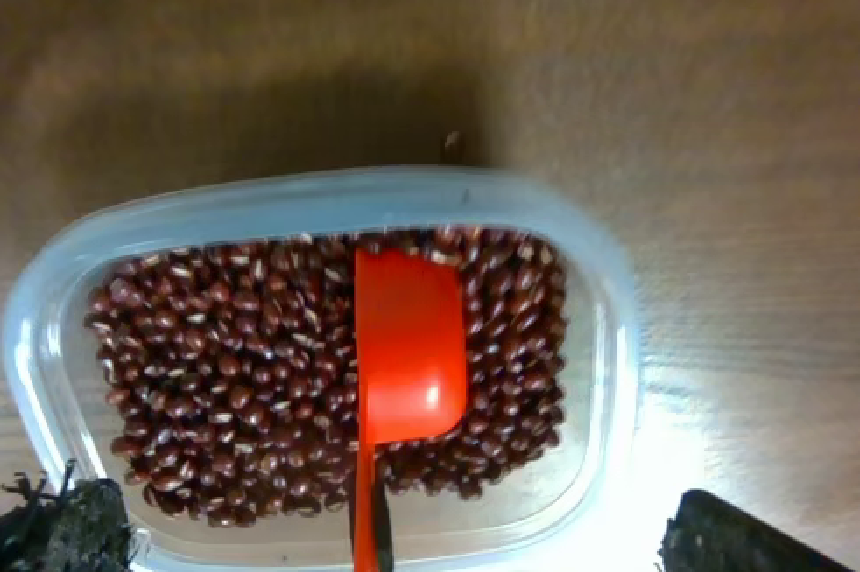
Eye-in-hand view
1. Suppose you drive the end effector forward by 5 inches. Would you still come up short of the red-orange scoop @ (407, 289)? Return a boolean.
False
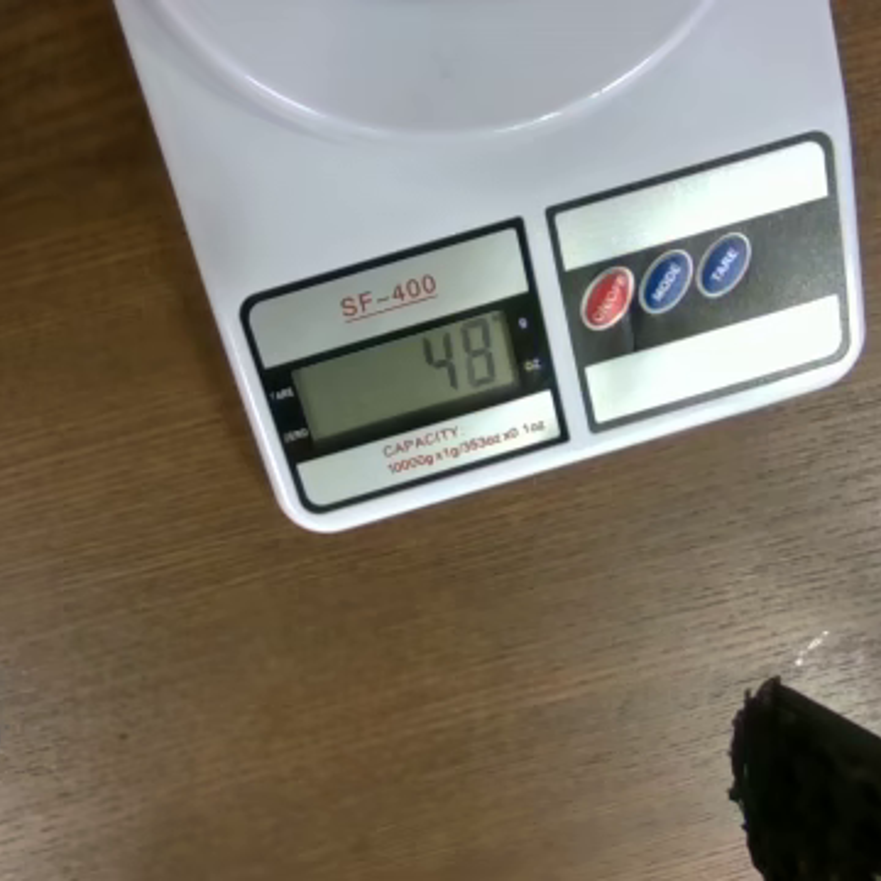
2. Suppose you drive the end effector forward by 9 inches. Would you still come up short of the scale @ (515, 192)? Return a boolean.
False
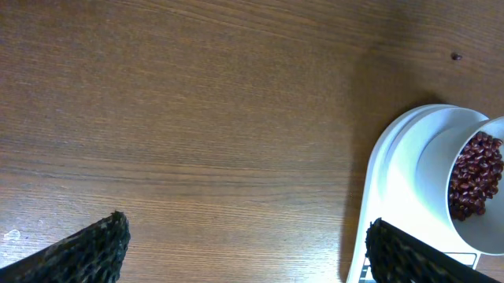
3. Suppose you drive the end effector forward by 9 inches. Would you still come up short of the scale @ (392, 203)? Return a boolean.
False
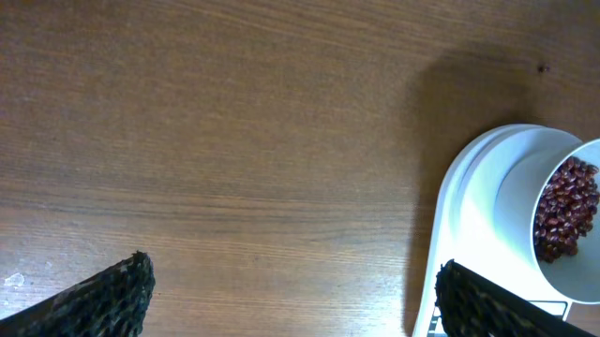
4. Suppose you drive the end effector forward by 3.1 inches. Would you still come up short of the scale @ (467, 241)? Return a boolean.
True
